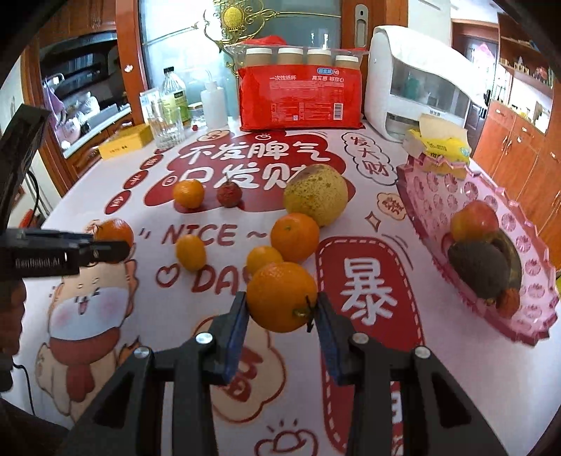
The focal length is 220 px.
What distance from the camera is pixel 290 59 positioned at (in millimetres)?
329

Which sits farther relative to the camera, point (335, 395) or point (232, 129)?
point (232, 129)

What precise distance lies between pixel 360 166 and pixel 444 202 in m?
0.154

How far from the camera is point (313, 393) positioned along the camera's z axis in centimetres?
12.7

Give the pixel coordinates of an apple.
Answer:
(474, 220)

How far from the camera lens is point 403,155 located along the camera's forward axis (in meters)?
0.370

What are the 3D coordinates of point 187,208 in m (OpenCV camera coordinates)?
(-0.126, -0.044, 0.265)

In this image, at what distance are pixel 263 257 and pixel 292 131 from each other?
0.370m

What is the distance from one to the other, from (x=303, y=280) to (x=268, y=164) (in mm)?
270

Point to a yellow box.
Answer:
(124,146)

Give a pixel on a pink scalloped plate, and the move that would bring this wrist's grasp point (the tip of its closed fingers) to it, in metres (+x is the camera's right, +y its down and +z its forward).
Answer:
[431, 196], offset (0.197, -0.095, 0.098)

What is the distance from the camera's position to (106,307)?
0.167 meters

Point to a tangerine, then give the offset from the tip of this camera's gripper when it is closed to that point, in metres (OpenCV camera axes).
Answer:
(188,194), offset (-0.113, -0.094, 0.109)

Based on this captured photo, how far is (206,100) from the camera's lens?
42.1 centimetres

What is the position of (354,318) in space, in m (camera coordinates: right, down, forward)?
(0.062, 0.065, 0.166)

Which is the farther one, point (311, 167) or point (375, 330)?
point (311, 167)

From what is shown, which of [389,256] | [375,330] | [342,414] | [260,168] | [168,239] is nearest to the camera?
[342,414]

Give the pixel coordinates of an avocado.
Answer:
[479,272]

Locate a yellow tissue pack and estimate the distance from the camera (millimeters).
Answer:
[442, 146], 304 millimeters

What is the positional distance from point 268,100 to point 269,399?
0.479m

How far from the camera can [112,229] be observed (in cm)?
14.7

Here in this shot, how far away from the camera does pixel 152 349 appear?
0.477 ft

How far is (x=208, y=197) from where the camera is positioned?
0.278 meters
